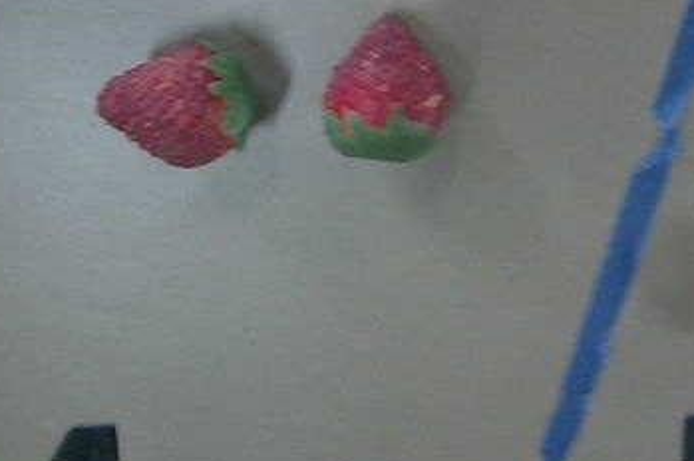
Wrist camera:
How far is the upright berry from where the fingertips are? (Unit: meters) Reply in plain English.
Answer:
0.087m in a straight line.
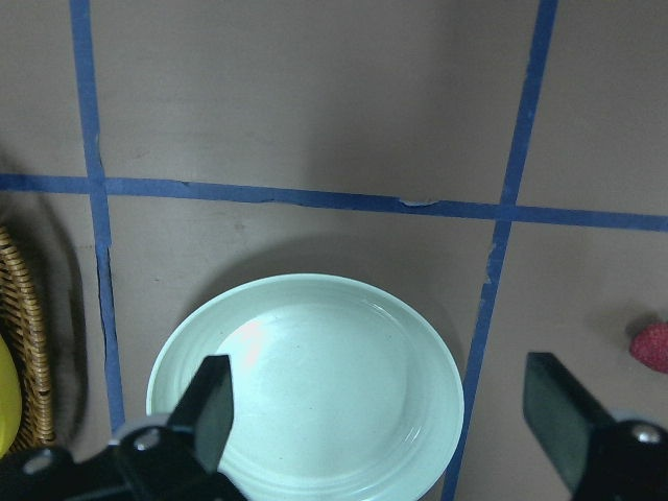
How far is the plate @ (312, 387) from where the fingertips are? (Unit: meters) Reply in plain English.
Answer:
0.170m in a straight line.
